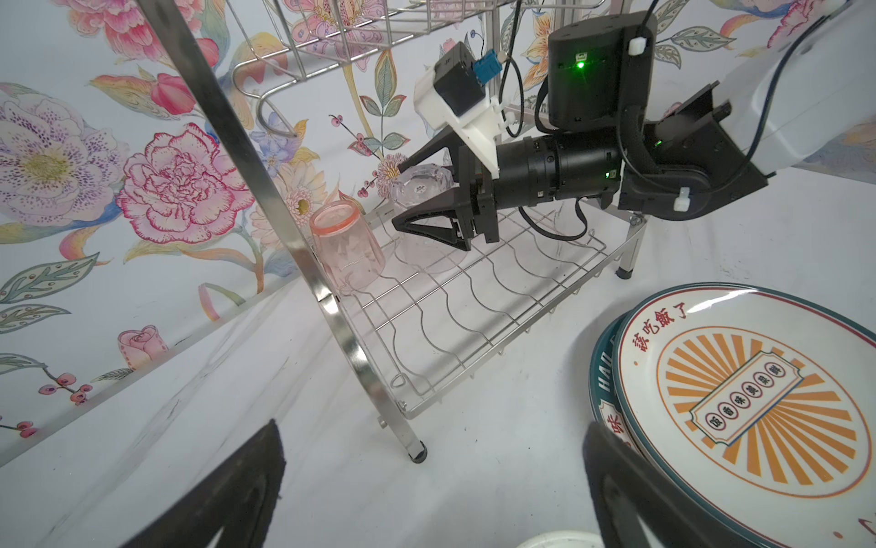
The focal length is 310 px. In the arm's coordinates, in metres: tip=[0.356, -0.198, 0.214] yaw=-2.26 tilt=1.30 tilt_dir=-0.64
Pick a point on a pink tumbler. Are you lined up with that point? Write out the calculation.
Pink tumbler: at (348, 251)
Spot straight below the gripper: below the picture
Offset right in the picture ≈ -0.109 m
Offset up in the picture ≈ 0.228 m
Picture right, in the arm's axes = (cos(yaw), sin(yaw)) = (cos(-2.26), sin(-2.26)) = (-0.636, -0.772)
Picture up, in the arm's axes = (-sin(yaw), cos(yaw)) = (0.772, -0.636)
Move = offset right × picture right + offset up × picture up = -0.109 × (-0.636, -0.772) + 0.228 × (0.772, -0.636) = (0.245, -0.061) m
Target = tip + move = (0.356, -0.198) + (0.245, -0.061) = (0.601, -0.259) m
Distance to move = √(0.245² + (-0.061)²) = 0.252 m
Lined up (within 0.02 m)? 0.252 ≥ 0.02, so no
